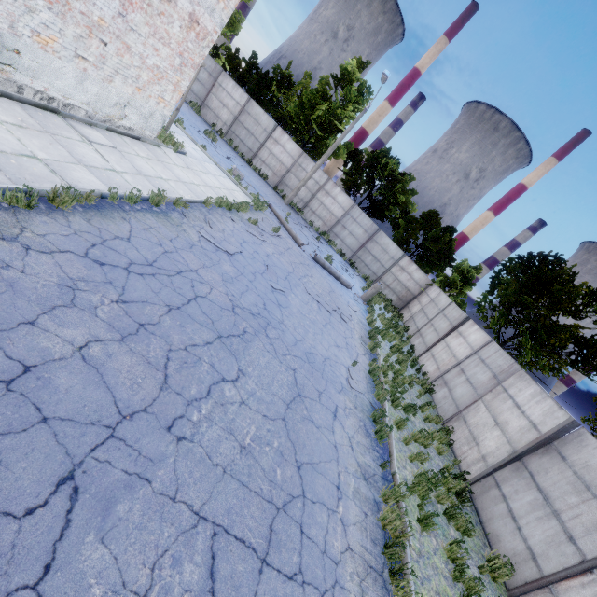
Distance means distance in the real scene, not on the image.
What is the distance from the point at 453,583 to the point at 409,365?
1011 centimetres

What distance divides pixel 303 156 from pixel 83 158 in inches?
765

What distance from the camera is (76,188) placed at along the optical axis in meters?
5.79

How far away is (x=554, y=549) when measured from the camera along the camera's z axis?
22.3ft

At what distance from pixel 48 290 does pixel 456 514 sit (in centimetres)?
951

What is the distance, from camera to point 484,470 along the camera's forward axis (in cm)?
932

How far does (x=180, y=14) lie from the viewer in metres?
8.38

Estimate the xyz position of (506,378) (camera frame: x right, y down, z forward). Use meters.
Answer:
(8.01, 3.08, 11.52)

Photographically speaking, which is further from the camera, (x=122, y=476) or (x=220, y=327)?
(x=220, y=327)

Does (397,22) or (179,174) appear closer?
(179,174)

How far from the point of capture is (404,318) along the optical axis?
23828mm

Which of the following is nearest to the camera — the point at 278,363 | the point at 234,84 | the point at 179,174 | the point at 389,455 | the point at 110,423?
the point at 110,423

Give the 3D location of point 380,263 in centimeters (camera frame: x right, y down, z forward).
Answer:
(685, -294, 2506)

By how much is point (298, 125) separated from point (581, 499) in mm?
27158

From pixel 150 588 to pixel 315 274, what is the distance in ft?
42.2

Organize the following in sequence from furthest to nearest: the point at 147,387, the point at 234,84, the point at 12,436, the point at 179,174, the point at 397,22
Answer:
the point at 397,22
the point at 234,84
the point at 179,174
the point at 147,387
the point at 12,436

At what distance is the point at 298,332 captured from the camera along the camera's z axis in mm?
8727

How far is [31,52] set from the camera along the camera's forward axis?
6430 millimetres

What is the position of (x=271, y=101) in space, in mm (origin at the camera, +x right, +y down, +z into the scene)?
(-2563, -19023, 28781)

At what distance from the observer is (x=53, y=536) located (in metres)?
2.51

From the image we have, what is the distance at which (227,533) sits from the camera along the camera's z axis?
3.49 m

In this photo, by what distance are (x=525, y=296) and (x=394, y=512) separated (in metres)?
13.6

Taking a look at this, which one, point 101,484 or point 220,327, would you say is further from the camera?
point 220,327
